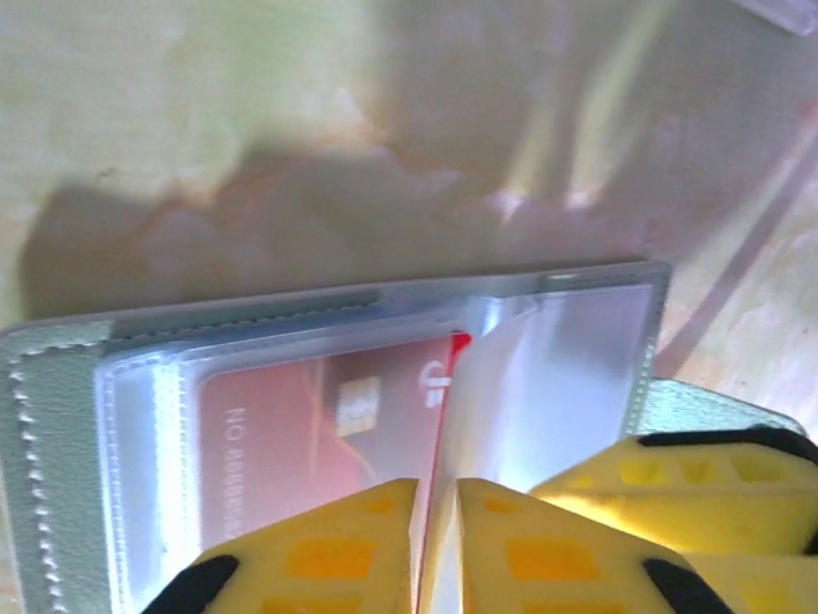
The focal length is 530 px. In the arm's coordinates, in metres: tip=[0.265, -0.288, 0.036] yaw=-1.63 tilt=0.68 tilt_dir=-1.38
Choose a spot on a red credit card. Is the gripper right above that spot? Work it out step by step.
Red credit card: at (298, 433)
Going straight down, the gripper lands at: (396, 437)
Gap right in the picture ≈ -0.020 m
Gap up in the picture ≈ 0.009 m
Picture right, in the arm's axes = (cos(yaw), sin(yaw)) = (cos(-1.63), sin(-1.63)) = (-0.059, -0.998)
Picture up, in the arm's axes = (-sin(yaw), cos(yaw)) = (0.998, -0.059)
Move = gap right · picture right + gap up · picture up = -0.020 · (-0.059, -0.998) + 0.009 · (0.998, -0.059) = (0.010, 0.019) m
New position = tip + move = (0.265, -0.288) + (0.010, 0.019) = (0.275, -0.269) m
Distance to move = √(0.010² + 0.019²) = 0.021 m
Lined up (within 0.02 m)? 0.021 ≥ 0.02, so no
